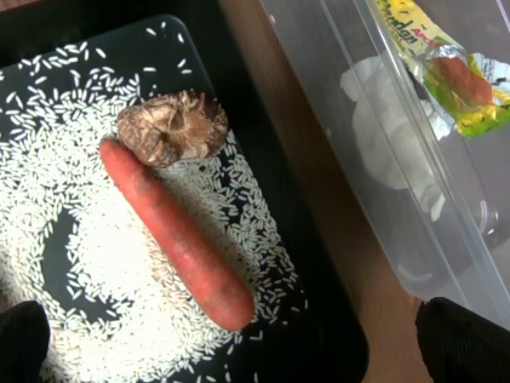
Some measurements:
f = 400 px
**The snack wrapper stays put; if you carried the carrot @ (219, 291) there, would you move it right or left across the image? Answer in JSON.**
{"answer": "right"}

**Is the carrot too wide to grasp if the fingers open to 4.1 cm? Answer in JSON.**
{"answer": false}

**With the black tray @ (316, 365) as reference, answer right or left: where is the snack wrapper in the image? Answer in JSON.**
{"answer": "right"}

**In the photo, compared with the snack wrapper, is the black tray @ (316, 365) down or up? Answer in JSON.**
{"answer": "down"}

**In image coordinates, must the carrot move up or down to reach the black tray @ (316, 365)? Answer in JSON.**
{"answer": "down"}

